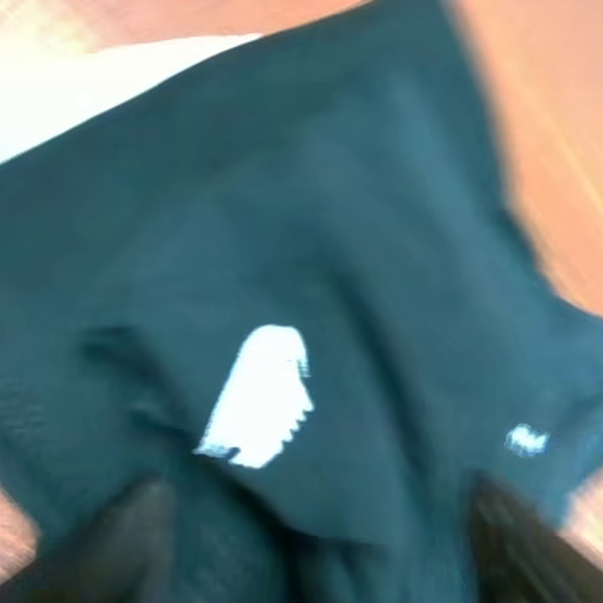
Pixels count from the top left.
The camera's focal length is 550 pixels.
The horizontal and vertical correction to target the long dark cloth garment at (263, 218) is 1.7 centimetres to the left and 2.0 centimetres up.
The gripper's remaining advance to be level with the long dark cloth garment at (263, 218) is 9.7 centimetres.
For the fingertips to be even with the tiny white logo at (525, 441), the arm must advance 9.5 centimetres.
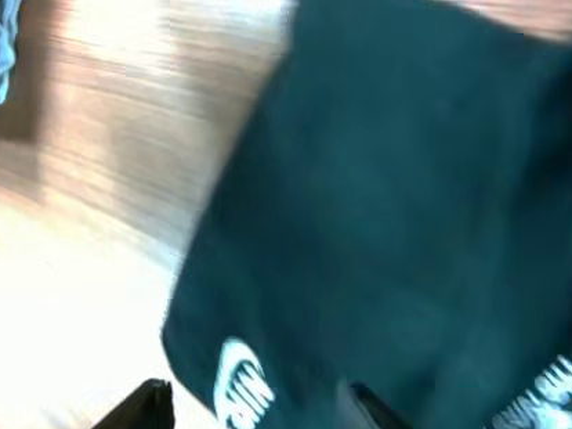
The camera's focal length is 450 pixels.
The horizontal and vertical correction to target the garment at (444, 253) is 5.9 centimetres to the right and 0.9 centimetres up.
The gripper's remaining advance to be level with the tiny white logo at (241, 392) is 6.3 centimetres.
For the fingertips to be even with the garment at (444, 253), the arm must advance 5.2 centimetres.
